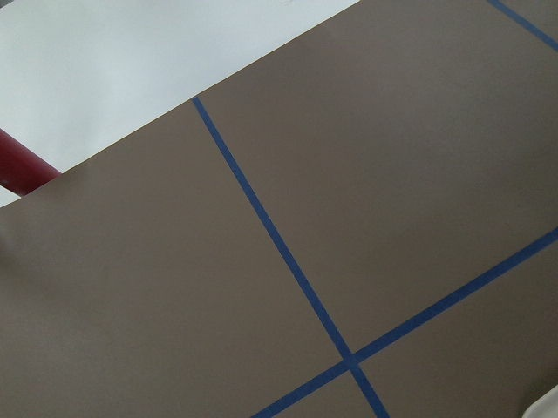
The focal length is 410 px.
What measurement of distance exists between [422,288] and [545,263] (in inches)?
4.60

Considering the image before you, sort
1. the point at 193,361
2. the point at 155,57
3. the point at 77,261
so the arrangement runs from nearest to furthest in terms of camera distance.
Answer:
the point at 193,361, the point at 77,261, the point at 155,57

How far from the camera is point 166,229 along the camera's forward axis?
488 mm

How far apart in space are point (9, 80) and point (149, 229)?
1.979 feet

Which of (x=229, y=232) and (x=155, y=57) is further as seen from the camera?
(x=155, y=57)

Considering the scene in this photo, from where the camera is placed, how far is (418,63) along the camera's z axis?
1.682ft

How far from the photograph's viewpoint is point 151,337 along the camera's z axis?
1.429ft

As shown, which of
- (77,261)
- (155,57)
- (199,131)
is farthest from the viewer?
(155,57)

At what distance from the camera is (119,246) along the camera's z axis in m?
0.492

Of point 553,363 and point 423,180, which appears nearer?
point 553,363

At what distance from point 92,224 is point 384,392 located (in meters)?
0.392

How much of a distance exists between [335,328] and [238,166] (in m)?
0.227

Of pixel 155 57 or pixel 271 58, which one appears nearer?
pixel 271 58

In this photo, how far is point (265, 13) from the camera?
0.761 meters

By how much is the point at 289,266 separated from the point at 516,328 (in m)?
0.222

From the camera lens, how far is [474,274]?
0.394 m

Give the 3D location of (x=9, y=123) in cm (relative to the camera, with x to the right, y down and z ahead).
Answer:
(-52.1, -17.0, 77.9)

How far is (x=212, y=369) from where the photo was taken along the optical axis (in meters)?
0.409

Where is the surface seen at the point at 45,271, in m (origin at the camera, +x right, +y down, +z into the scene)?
(-0.288, 0.074, 0.498)

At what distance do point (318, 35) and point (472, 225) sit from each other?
334 mm

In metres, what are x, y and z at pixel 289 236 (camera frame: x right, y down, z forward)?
(0.012, 0.028, 0.451)

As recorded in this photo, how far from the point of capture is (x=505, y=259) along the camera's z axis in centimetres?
39.5

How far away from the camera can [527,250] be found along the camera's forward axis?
393 mm
